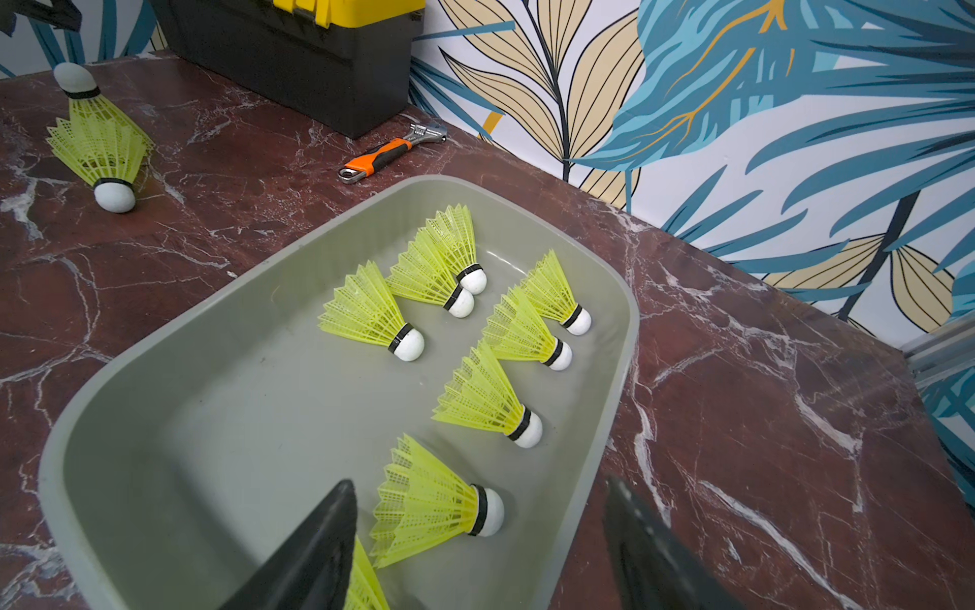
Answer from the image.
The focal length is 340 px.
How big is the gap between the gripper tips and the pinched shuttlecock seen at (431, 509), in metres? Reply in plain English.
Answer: Distance from the claw tips to the pinched shuttlecock seen at (431, 509) is estimated at 0.115 m.
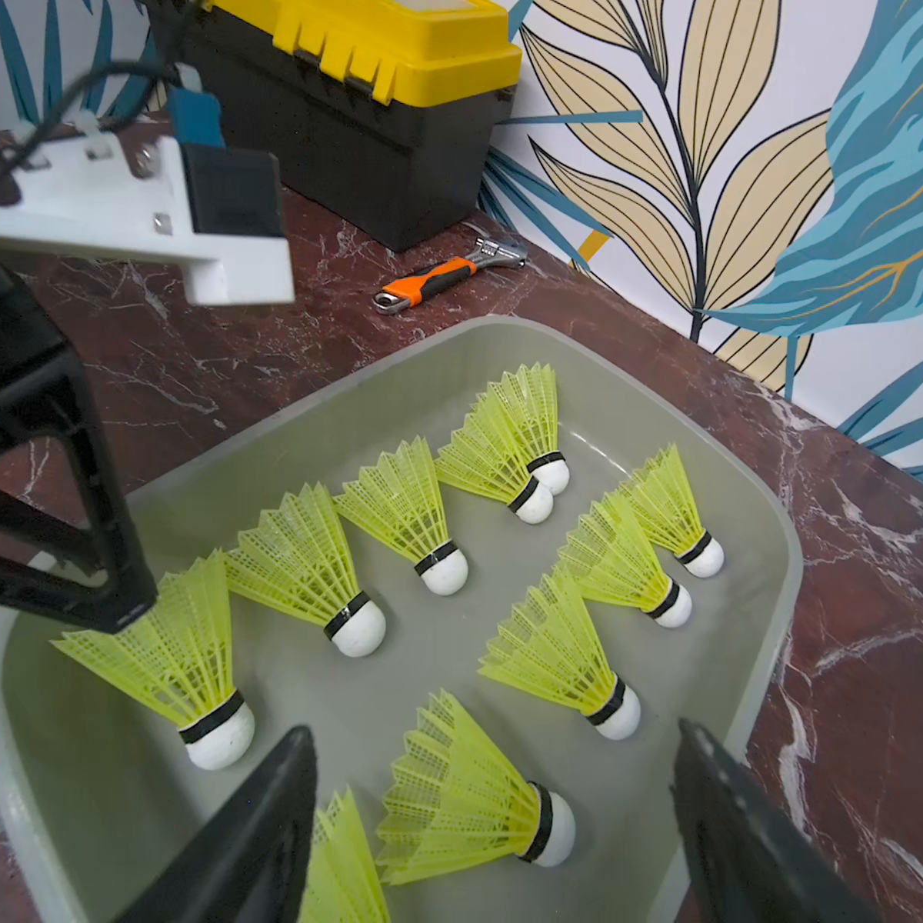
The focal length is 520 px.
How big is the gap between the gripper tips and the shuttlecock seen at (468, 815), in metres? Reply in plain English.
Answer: Distance from the claw tips to the shuttlecock seen at (468, 815) is estimated at 0.126 m.
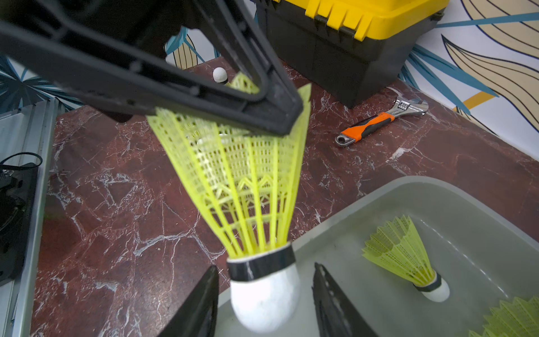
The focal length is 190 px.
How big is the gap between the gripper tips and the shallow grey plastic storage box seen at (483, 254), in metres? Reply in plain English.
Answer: Distance from the claw tips to the shallow grey plastic storage box seen at (483, 254) is estimated at 0.272 m.
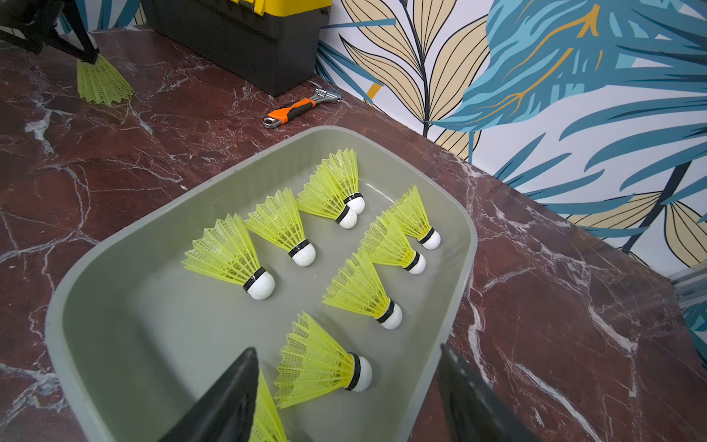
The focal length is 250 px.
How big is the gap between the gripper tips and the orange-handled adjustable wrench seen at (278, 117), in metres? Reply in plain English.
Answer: Distance from the claw tips to the orange-handled adjustable wrench seen at (278, 117) is estimated at 0.411 m.
